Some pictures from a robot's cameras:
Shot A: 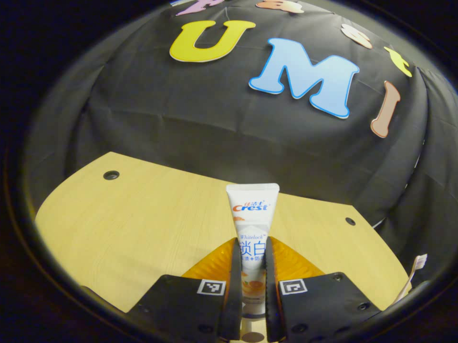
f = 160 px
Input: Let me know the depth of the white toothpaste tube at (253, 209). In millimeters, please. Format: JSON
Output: {"result_mm": 102}
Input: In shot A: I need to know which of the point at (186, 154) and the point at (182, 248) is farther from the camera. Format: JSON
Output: {"result": "point at (186, 154)"}
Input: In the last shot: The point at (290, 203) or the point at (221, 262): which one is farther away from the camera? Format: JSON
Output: {"result": "point at (290, 203)"}
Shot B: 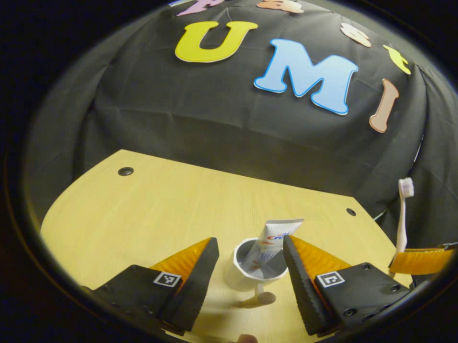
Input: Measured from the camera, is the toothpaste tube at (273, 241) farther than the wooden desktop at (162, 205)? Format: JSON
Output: {"result": false}
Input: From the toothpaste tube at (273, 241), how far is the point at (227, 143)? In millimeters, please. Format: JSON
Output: {"result_mm": 479}
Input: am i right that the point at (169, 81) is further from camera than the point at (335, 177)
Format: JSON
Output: {"result": false}
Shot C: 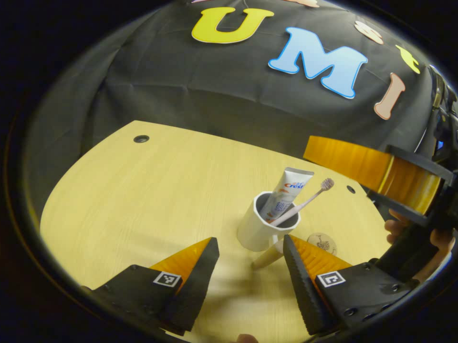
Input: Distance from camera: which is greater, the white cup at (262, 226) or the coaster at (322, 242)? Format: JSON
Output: {"result": "coaster"}
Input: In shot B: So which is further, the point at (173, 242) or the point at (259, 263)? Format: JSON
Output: {"result": "point at (173, 242)"}
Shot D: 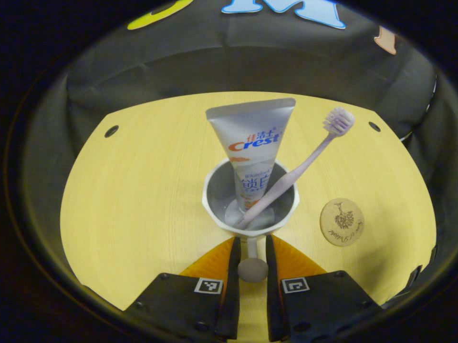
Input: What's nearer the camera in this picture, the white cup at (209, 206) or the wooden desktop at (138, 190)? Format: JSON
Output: {"result": "white cup"}
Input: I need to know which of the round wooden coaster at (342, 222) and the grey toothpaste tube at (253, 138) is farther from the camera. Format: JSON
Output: {"result": "round wooden coaster"}
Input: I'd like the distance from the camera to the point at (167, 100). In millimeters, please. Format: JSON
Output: {"result_mm": 456}
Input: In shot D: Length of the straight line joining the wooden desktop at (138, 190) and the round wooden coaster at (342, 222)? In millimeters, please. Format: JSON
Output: {"result_mm": 380}
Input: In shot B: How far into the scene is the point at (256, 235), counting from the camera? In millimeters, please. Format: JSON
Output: {"result_mm": 332}
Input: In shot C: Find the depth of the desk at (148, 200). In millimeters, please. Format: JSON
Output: {"result_mm": 305}
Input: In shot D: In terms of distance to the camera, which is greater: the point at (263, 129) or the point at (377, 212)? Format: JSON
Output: {"result": "point at (377, 212)"}
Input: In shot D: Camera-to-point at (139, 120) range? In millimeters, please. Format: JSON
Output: {"result_mm": 396}
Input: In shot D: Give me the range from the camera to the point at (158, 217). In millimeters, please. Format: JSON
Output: {"result_mm": 228}
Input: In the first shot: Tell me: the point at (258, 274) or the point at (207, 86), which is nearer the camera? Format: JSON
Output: {"result": "point at (258, 274)"}
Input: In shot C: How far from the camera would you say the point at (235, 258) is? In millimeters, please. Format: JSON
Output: {"result_mm": 243}
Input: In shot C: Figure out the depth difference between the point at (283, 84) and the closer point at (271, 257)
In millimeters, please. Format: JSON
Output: {"result_mm": 299}
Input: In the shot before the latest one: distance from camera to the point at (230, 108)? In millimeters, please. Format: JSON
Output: {"result_mm": 573}
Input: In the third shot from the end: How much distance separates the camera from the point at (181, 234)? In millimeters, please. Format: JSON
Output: {"result_mm": 292}
